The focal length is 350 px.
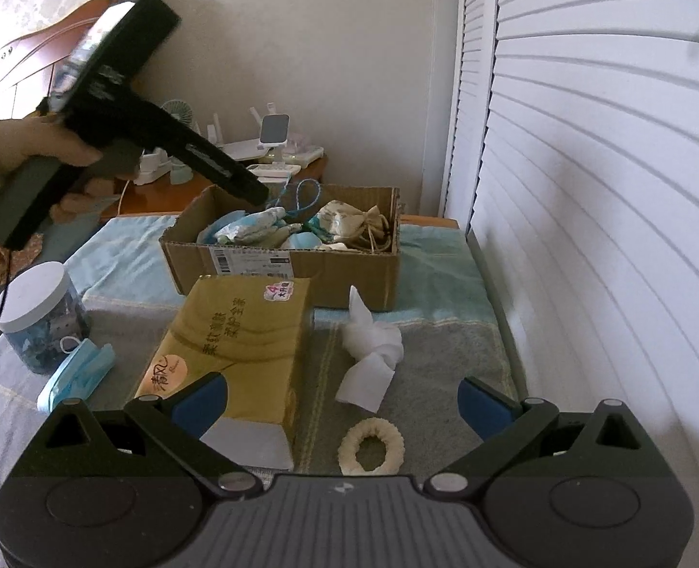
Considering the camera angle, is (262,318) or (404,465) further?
(262,318)

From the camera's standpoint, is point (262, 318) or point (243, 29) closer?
point (262, 318)

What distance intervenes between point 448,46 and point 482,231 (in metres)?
0.61

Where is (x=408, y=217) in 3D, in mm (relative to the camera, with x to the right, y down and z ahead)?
(82, -93, 494)

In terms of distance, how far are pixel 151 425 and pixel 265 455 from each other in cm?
14.0

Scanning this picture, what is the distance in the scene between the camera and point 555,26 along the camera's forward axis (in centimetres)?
20.2

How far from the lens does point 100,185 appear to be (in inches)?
8.08

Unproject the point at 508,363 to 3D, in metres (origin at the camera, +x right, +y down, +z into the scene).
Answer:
(0.136, 0.067, 0.282)

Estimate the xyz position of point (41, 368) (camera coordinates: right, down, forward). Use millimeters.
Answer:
(-308, 82, 255)

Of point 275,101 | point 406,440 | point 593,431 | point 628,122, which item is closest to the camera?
point 593,431

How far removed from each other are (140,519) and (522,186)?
14.29 inches

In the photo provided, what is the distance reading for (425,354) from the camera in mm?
280

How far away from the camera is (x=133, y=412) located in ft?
0.23

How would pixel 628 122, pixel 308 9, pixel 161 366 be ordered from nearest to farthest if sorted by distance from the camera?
1. pixel 628 122
2. pixel 161 366
3. pixel 308 9

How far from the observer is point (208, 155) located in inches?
8.16

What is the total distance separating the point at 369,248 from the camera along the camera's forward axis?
36.9 cm

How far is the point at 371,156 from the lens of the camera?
968 mm

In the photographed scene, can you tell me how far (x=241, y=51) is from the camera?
81.0 centimetres

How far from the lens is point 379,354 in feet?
0.80

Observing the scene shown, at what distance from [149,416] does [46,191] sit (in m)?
0.21

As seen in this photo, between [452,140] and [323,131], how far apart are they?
1.156ft

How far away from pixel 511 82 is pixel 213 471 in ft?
1.40

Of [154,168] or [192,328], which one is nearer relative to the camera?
[192,328]
